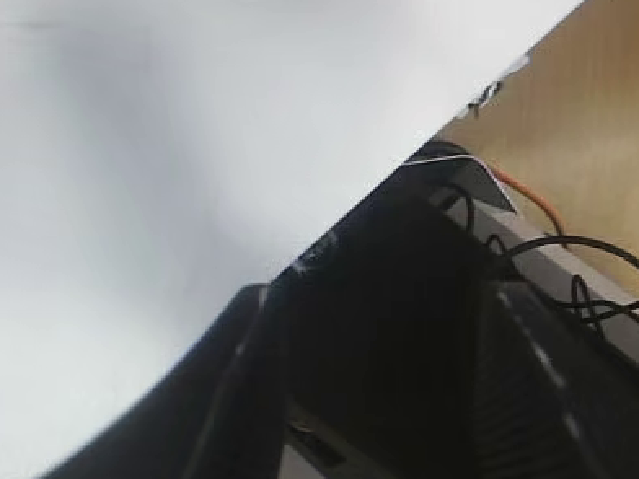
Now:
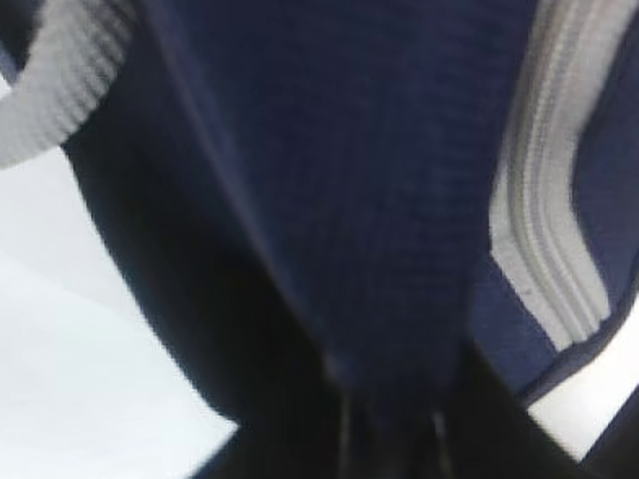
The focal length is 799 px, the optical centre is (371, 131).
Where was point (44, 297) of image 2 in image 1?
out of view
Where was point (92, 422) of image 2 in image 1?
out of view
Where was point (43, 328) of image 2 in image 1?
out of view
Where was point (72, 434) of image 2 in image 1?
out of view
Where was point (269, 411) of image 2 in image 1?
on the gripper
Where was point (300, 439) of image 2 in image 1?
on the gripper
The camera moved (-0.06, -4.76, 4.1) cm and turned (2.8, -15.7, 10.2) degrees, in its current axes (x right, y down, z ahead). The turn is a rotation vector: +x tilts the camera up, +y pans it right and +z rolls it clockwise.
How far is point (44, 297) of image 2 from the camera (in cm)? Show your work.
In image 1: out of view, so can't triangulate
Depth ≈ 26.5 cm
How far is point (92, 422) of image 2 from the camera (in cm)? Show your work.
In image 1: out of view, so can't triangulate
Depth ≈ 26.3 cm
